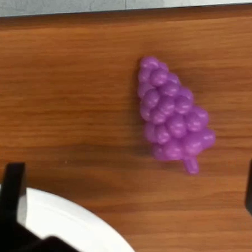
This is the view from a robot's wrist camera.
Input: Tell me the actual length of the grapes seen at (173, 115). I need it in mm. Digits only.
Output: 82
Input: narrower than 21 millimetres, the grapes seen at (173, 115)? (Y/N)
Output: N
